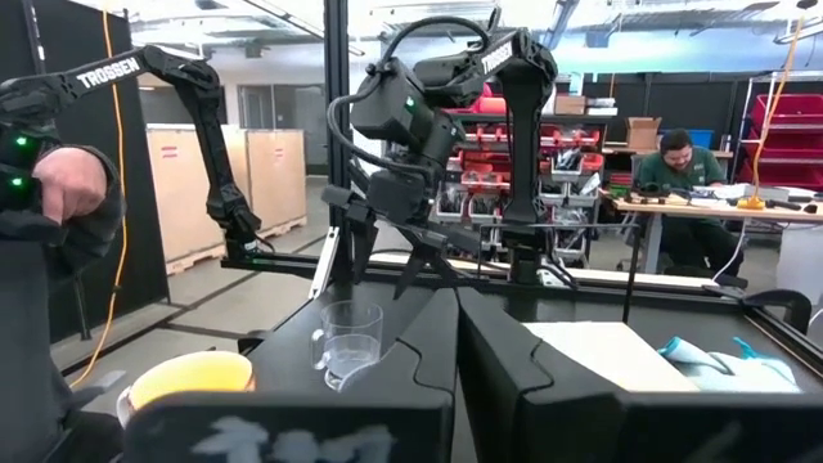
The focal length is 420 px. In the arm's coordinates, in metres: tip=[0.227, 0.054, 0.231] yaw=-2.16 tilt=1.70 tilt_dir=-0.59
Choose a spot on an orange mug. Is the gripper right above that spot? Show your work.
Orange mug: pixel (212, 371)
Where the gripper would land: below the image
Gap right in the image ≈ -0.176 m
Gap up in the image ≈ 0.207 m
Image right, in the arm's axes = (cos(yaw), sin(yaw)) = (cos(-2.16), sin(-2.16)) = (-0.556, -0.831)
Image up, in the arm's axes = (-sin(yaw), cos(yaw)) = (0.831, -0.556)
Move = gap right × image right + gap up × image up = -0.176 × (-0.556, -0.831) + 0.207 × (0.831, -0.556) = (0.270, 0.031) m
New position = tip + move = (0.227, 0.054) + (0.270, 0.031) = (0.497, 0.085) m
Length of the move = √(0.270² + 0.031²) = 0.272 m
Lined up (within 0.02 m)? 0.272 ≥ 0.02, so no
